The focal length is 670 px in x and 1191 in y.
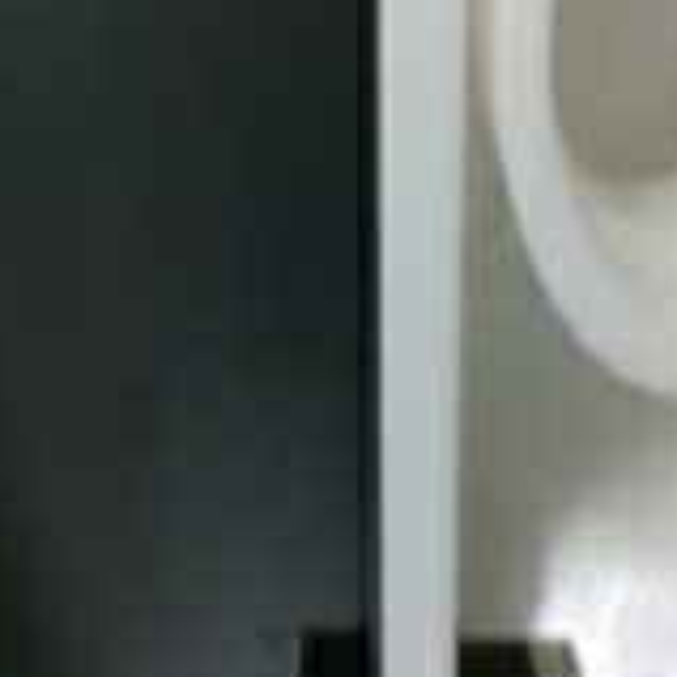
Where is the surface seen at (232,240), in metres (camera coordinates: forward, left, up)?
(0.106, 0.017, 0.009)

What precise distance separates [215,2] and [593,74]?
2.36 inches

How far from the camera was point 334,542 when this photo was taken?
113 mm

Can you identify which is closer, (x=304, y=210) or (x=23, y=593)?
(x=304, y=210)

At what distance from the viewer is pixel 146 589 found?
0.122 meters

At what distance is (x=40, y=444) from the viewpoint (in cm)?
12.0

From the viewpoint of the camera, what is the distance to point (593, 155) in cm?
10.9

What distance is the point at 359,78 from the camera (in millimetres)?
99

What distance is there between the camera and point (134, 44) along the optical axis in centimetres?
10.4

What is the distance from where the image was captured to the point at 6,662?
0.131 metres

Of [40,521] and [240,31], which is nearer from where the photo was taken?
[240,31]

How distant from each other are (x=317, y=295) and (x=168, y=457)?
32 millimetres

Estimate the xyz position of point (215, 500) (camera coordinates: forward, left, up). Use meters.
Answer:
(0.116, 0.021, -0.015)

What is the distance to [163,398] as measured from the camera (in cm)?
11.4

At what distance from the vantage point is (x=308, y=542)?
0.114 meters

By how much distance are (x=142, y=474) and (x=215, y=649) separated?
2.2 cm

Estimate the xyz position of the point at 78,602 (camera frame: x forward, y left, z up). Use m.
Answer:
(0.125, 0.047, -0.027)

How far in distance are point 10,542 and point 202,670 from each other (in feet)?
0.123

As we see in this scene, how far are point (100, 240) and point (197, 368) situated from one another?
0.77 inches

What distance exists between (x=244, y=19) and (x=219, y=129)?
0.034ft
